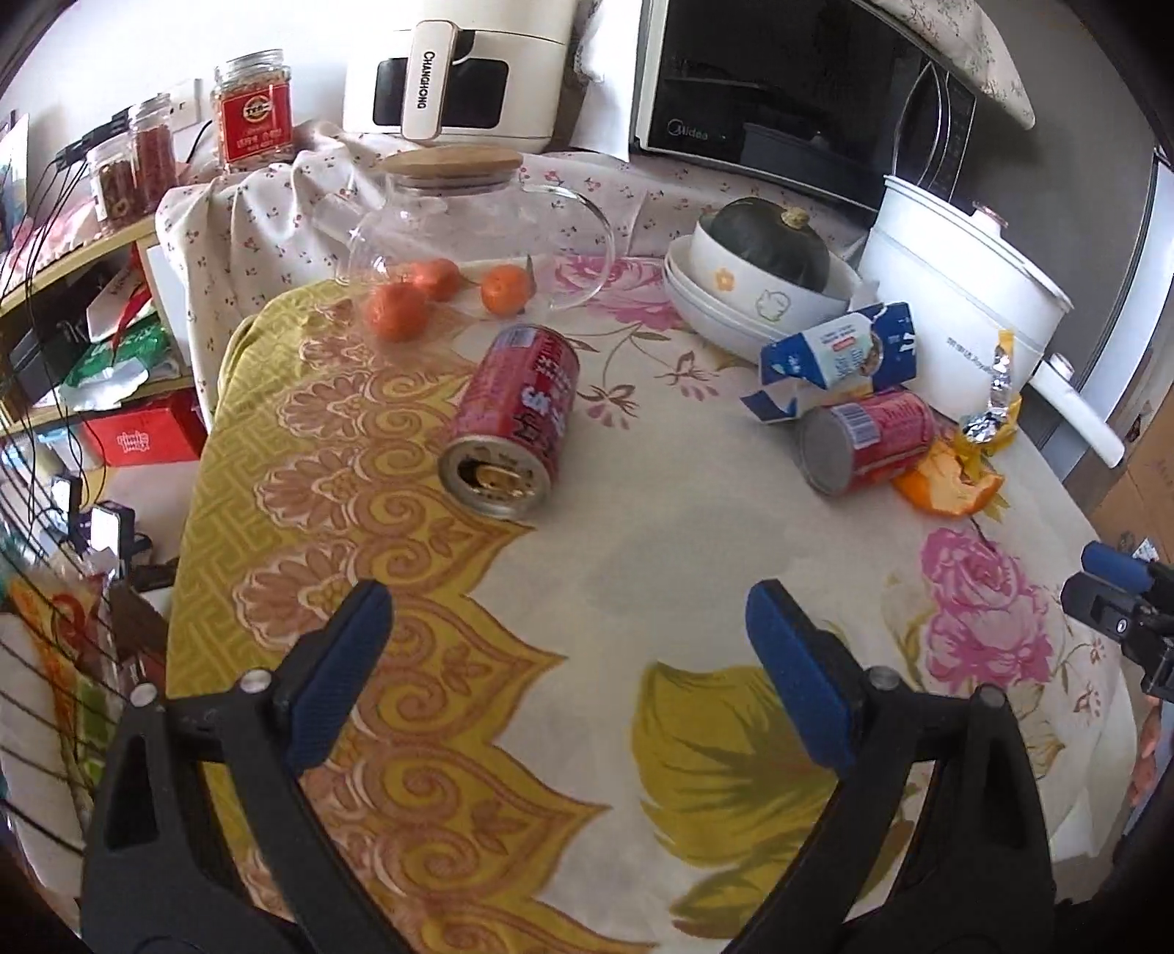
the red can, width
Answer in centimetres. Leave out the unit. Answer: 4.7
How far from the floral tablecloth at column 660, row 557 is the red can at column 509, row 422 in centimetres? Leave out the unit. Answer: 8.8
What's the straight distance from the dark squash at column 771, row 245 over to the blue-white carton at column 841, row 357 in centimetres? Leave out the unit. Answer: 10.1
